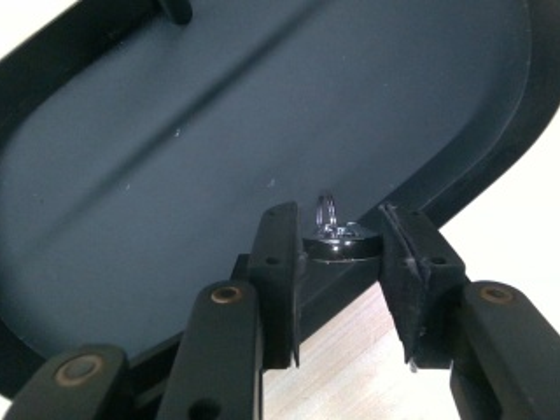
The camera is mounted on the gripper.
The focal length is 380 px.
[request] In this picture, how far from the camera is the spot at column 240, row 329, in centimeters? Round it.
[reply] 6 cm
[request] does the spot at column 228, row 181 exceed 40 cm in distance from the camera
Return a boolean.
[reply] false
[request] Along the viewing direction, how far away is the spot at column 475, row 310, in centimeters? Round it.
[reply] 6 cm
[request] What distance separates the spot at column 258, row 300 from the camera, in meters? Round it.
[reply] 0.07 m
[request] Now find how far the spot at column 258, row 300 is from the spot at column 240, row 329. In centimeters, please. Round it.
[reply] 1 cm
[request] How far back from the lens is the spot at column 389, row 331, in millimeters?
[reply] 189 mm
